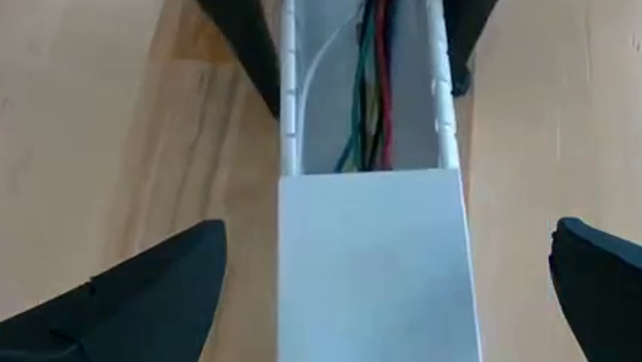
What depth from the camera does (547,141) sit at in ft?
0.564

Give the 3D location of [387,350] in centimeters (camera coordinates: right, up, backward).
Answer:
(1.5, -3.6, -10.3)

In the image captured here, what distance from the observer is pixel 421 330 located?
0.104 m

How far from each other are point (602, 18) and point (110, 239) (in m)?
0.209

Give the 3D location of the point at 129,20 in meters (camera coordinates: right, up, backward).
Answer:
(-0.082, 0.069, -0.209)

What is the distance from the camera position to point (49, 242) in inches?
7.41

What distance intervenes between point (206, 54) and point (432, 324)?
5.76 inches

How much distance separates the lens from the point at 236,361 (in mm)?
168

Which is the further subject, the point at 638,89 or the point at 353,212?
the point at 638,89

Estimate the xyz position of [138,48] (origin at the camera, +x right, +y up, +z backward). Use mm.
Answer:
(-76, 56, -205)

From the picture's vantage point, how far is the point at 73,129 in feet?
0.653

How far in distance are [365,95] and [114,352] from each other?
11.4 centimetres

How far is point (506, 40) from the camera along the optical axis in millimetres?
184

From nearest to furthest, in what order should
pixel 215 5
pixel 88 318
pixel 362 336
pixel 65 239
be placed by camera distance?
pixel 88 318 < pixel 362 336 < pixel 215 5 < pixel 65 239

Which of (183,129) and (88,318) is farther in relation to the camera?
(183,129)

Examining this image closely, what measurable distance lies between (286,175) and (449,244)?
0.042 metres

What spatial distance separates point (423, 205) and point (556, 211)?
3.16 inches

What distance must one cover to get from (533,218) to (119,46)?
7.07 inches

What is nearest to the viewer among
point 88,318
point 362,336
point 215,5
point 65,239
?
point 88,318

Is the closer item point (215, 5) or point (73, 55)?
point (215, 5)

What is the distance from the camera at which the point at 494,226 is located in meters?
0.168

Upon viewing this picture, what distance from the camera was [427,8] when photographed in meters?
0.139

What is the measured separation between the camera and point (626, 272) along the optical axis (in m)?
0.077
